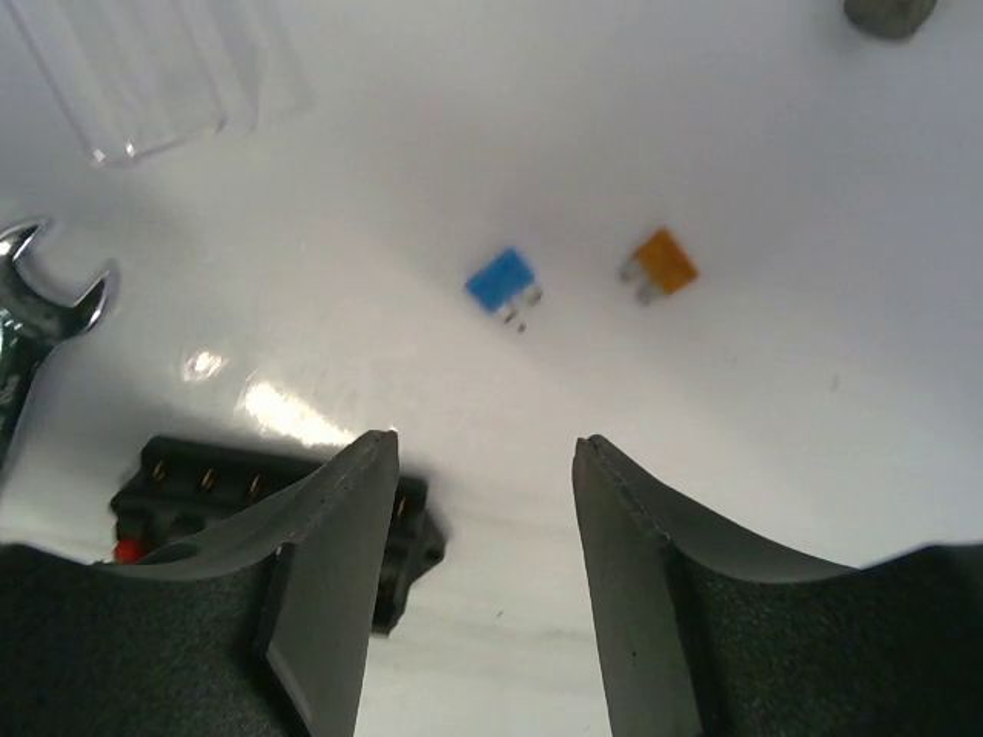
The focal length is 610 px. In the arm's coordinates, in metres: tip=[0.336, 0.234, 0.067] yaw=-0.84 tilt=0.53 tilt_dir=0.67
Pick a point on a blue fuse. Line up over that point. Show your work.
Blue fuse: pixel (503, 284)
Spot straight below the gripper: (473, 372)
Gap right in the image ≈ 0.009 m
Gap up in the image ≈ 0.030 m
Image right, in the arm's axes = (cos(yaw), sin(yaw)) = (cos(-0.84), sin(-0.84)) = (0.667, -0.745)
Image up, in the arm's axes = (-sin(yaw), cos(yaw)) = (0.745, 0.667)
Move = gap right × image right + gap up × image up = 0.009 × (0.667, -0.745) + 0.030 × (0.745, 0.667) = (0.028, 0.013) m
New position = tip + move = (0.336, 0.234) + (0.028, 0.013) = (0.364, 0.247) m
Distance to move = √(0.028² + 0.013²) = 0.031 m
Lined up to begin with (within 0.02 m)? 0.031 ≥ 0.02, so no
